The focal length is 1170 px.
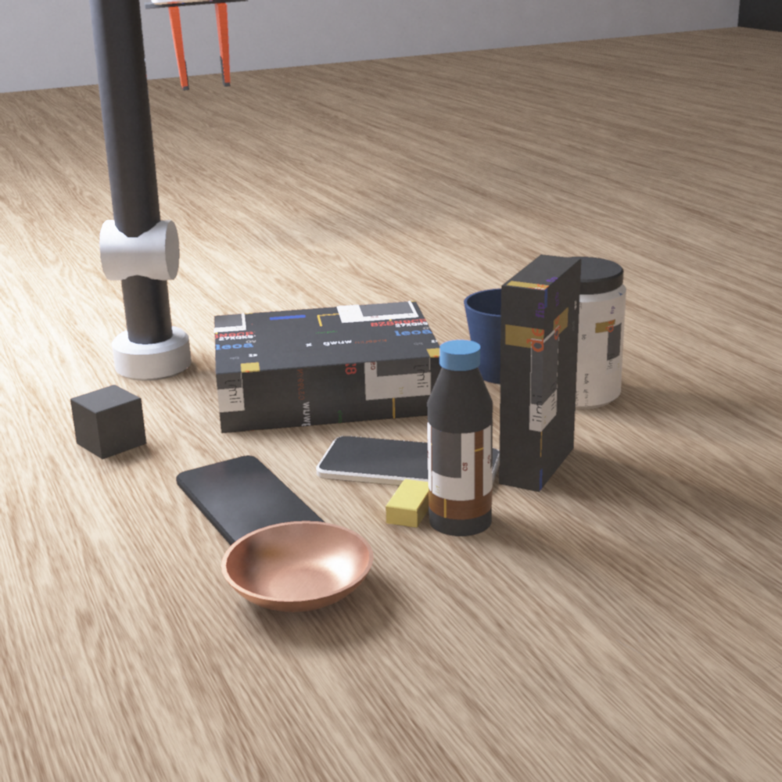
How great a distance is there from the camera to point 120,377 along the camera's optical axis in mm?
1221

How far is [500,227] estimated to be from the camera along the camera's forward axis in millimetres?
1720

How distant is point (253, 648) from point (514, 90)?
2315 mm

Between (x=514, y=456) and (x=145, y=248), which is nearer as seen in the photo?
(x=514, y=456)

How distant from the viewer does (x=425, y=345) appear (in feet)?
3.659

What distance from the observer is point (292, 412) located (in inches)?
42.87

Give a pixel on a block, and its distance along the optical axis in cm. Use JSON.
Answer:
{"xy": [408, 503], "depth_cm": 91.9}

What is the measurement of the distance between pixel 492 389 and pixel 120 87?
0.462 metres

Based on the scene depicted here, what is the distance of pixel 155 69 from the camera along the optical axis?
10.482 ft

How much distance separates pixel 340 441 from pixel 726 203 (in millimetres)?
1009

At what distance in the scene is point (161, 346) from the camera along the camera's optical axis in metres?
1.201

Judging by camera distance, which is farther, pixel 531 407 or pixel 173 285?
pixel 173 285

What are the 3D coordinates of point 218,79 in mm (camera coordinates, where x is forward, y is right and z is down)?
(3165, -467, -843)

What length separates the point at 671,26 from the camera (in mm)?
3872

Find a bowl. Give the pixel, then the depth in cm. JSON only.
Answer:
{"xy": [297, 565], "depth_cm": 86.3}

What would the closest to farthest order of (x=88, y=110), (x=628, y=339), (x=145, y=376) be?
(x=145, y=376), (x=628, y=339), (x=88, y=110)

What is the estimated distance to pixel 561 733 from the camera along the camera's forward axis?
2.266 ft

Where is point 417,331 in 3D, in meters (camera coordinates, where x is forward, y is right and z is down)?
(1.149, 0.026, -0.058)

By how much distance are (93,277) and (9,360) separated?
0.977 feet
